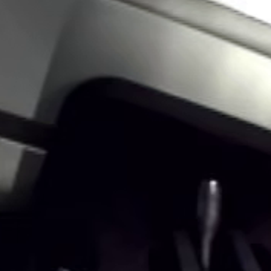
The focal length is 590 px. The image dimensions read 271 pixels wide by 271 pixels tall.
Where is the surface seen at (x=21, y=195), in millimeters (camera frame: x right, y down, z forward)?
(-35, 19, 181)

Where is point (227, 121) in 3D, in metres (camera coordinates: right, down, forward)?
(0.026, -0.004, 0.168)

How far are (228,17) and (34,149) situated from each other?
70 mm

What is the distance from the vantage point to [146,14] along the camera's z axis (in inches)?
6.33

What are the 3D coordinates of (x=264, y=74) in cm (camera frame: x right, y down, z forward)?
(3.8, -1.8, 16.9)

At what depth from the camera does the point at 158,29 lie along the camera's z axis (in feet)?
0.534

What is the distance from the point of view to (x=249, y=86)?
0.558 feet

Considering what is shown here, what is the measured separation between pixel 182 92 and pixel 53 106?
38 millimetres

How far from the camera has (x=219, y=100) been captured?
17.1 cm

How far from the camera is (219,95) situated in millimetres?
171

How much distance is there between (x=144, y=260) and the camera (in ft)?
0.608

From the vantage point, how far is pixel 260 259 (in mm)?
161

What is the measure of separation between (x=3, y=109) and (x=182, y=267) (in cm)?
6.9

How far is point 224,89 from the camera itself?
17.0 centimetres

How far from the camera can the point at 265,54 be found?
16.7cm

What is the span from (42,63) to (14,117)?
20 millimetres

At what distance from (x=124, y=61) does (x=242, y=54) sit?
0.111 ft
